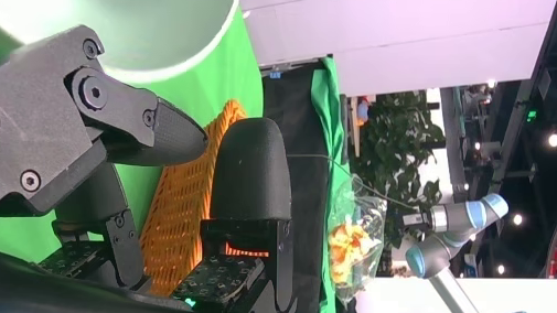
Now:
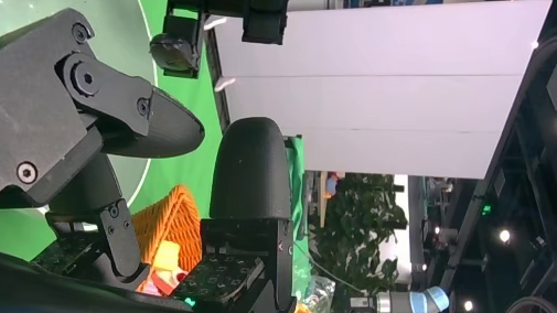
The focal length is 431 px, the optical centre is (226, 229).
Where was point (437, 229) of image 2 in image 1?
[477, 145]
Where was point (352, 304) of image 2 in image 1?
[405, 222]
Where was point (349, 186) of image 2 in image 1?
[380, 111]
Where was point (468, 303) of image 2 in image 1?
[517, 217]
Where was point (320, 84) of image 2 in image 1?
[341, 1]
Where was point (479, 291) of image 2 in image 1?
[528, 203]
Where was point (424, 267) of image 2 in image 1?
[466, 186]
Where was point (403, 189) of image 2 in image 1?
[438, 105]
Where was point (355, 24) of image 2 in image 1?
out of view
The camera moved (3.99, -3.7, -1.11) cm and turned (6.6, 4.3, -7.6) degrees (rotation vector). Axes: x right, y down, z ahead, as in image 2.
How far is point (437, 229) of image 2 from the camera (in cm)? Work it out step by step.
Match in image 1: (477, 145)
Lens distortion: small
With the camera's turn undone = (477, 145) rotated by (-6.6, -4.3, 7.6) degrees = (438, 228)
Shift in x = 438 - 437 = 1 px, too small to triangulate
Depth by eye ≈ 528.9 cm
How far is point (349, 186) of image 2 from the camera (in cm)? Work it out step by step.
Match in image 1: (380, 111)
Lens distortion: small
With the camera's turn undone = (380, 111) rotated by (-6.6, -4.3, 7.6) degrees = (352, 183)
Shift in x = 352 - 349 = 3 px, too small to triangulate
Depth by eye ≈ 443.7 cm
